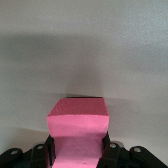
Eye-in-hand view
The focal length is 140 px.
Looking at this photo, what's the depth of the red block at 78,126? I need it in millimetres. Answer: I'd estimate 124mm.
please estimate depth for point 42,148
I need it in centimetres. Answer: Its depth is about 11.3cm.
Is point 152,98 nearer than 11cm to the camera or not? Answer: no
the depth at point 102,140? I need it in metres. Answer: Around 0.128m.
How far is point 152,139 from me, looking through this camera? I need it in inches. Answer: 7.6in or so.
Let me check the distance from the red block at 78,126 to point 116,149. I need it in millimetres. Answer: Best guess: 38mm.
